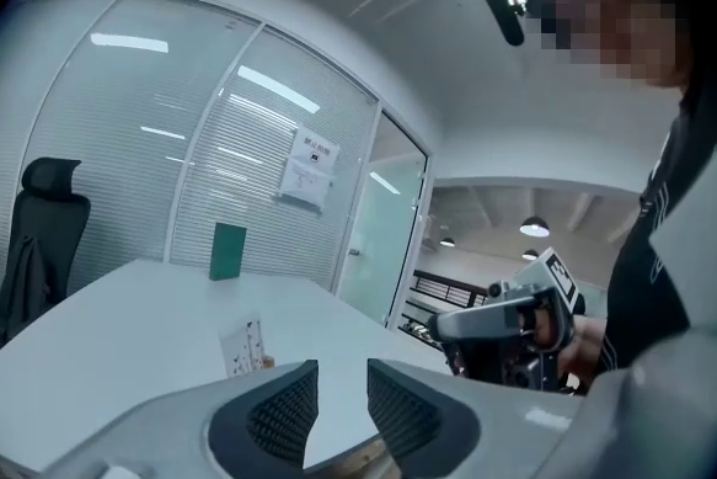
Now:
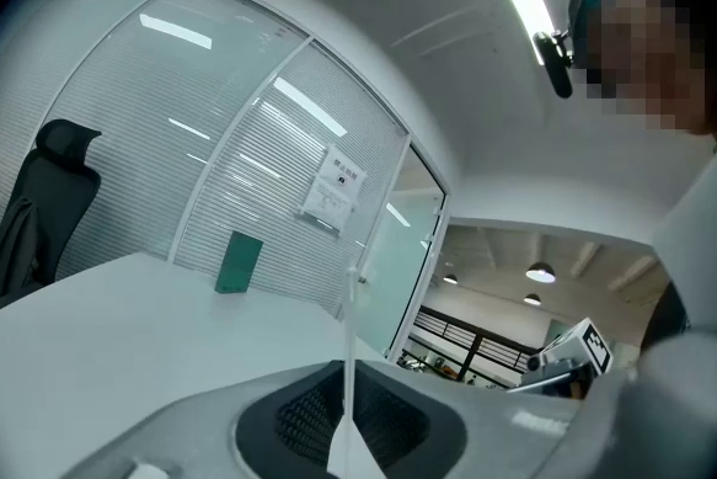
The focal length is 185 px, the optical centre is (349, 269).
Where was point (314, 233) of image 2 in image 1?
[295, 212]
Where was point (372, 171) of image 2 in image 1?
[345, 144]
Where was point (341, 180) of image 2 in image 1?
[314, 157]
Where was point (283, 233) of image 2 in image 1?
[266, 217]
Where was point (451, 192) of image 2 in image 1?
[433, 154]
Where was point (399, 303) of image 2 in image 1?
[393, 270]
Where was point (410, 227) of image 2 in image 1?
[399, 194]
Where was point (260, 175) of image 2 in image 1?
[234, 166]
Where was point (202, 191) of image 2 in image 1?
[183, 192]
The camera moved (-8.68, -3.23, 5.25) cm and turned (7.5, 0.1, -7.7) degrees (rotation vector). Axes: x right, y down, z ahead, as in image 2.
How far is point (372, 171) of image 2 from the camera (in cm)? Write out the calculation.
Same point in image 1: (345, 144)
Lens distortion: too large to triangulate
Depth ≈ 131.5 cm
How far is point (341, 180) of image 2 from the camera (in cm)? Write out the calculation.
Same point in image 1: (314, 157)
Lens distortion: too large to triangulate
Depth ≈ 116.0 cm
